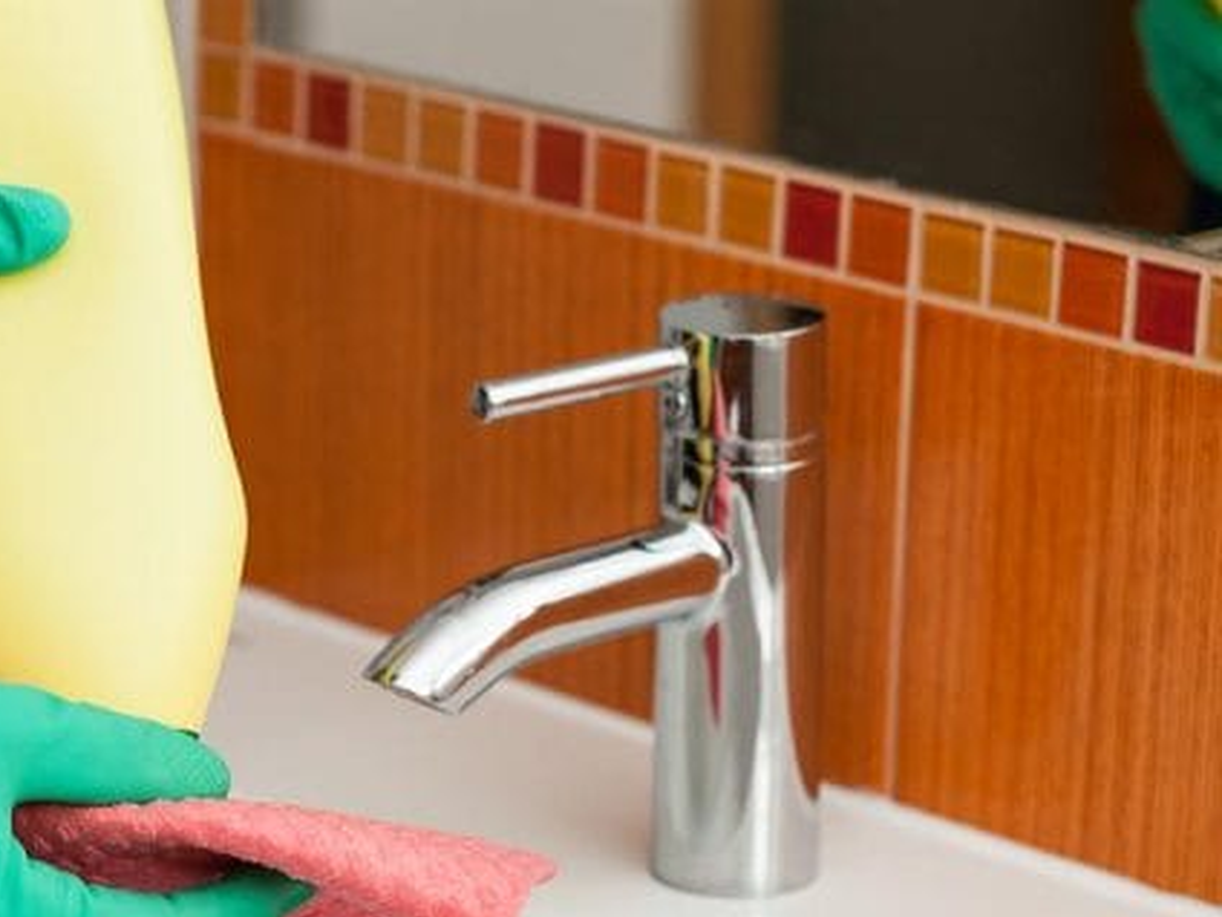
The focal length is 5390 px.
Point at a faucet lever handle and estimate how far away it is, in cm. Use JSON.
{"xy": [577, 382], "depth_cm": 147.2}
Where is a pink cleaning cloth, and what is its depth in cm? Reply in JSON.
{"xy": [355, 869], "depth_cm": 129.5}
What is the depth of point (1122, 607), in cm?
150.6
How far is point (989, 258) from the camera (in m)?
1.512
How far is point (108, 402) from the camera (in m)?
1.324
